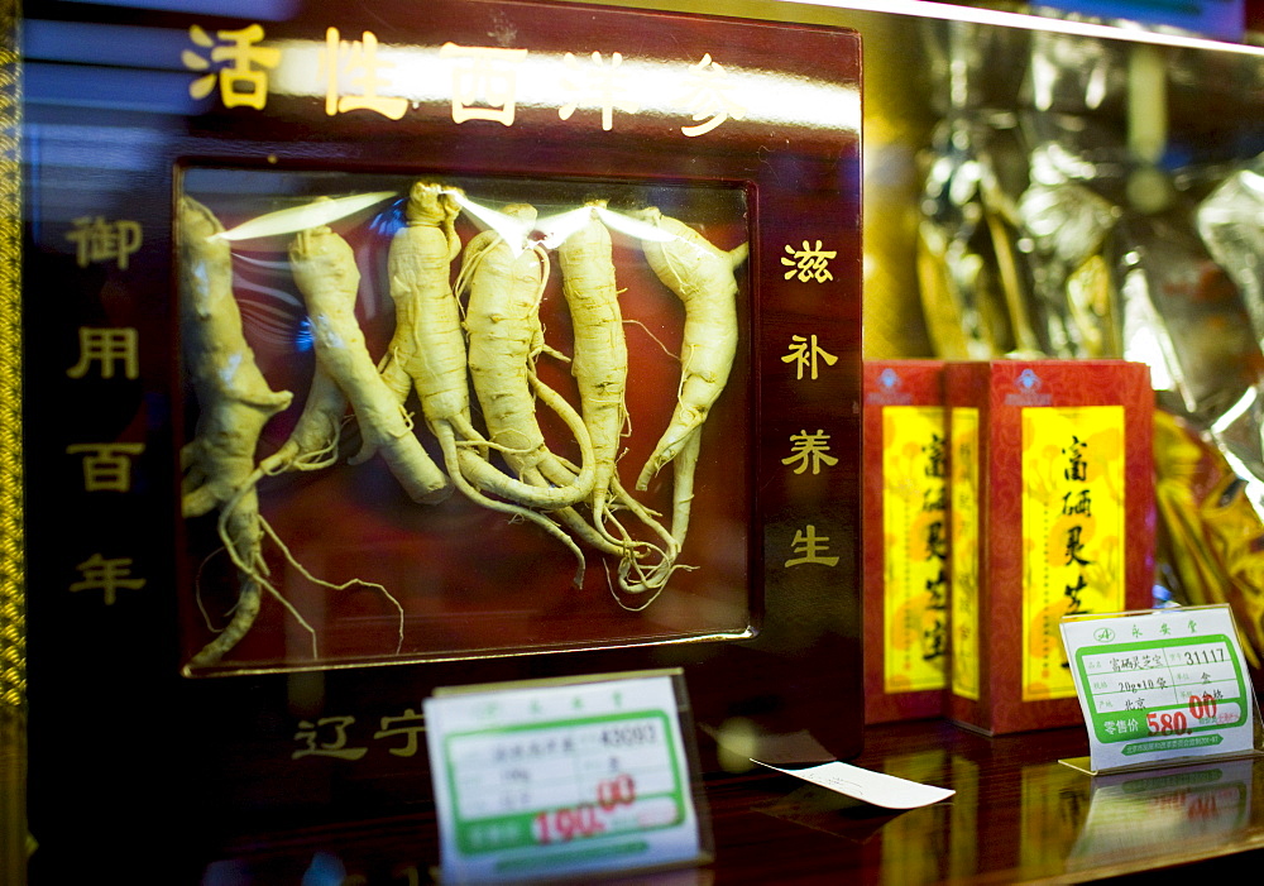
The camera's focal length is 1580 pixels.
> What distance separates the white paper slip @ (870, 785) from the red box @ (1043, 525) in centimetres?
Roughly 16.5 centimeters
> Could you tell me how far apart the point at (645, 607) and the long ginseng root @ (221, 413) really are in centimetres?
Roughly 19.6 centimeters
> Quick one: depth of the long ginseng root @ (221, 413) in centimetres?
Roughly 62.8 centimeters
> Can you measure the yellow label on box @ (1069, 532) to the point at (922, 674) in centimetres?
Roughly 10.1 centimeters
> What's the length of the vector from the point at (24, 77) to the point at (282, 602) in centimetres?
Roughly 22.7 centimeters
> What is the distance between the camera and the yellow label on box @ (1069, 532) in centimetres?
Roughly 76.2 centimeters
